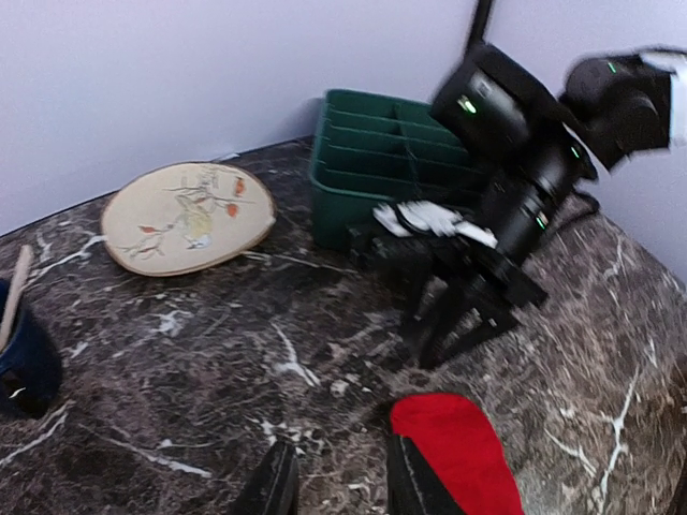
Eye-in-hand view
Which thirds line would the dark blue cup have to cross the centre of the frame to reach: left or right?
right

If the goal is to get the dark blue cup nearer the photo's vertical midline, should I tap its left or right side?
left

